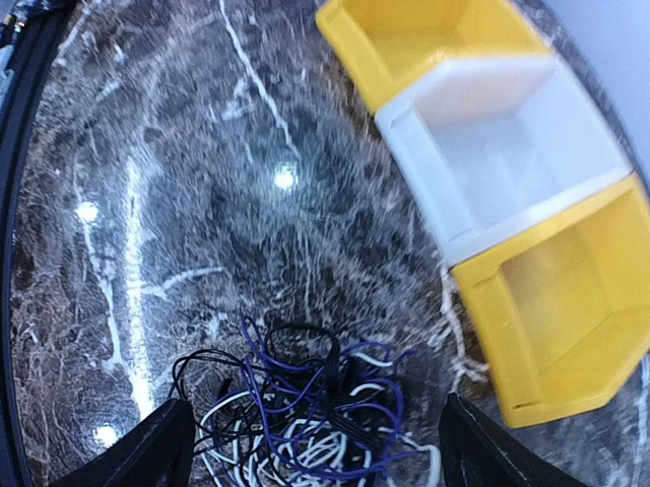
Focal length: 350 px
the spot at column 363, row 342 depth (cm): 21.7
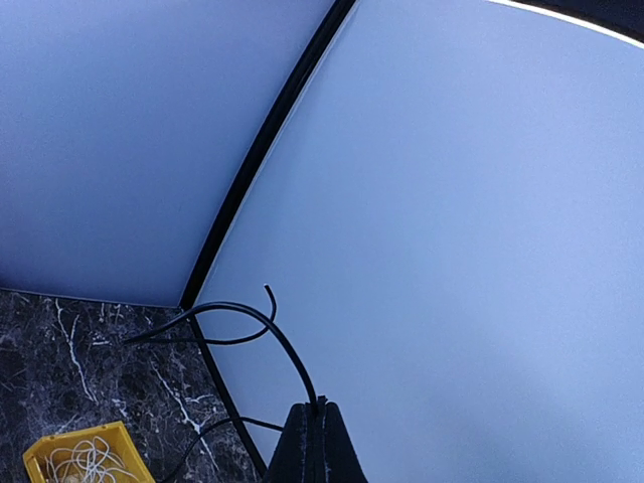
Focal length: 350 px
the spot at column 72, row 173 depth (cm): 58.0
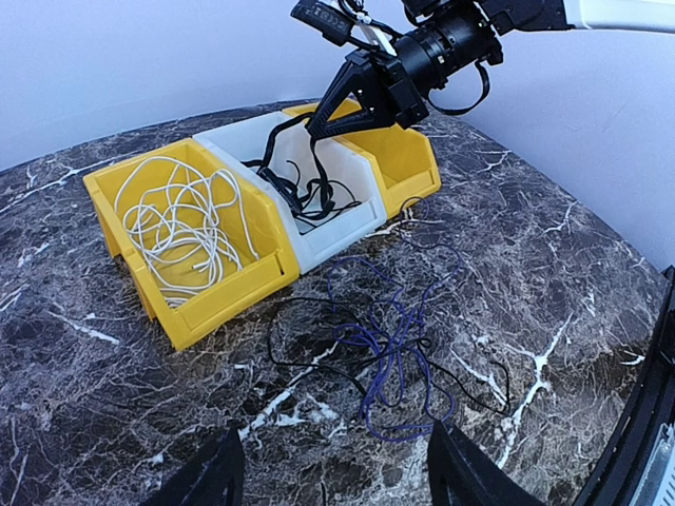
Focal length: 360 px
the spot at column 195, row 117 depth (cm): 54.6
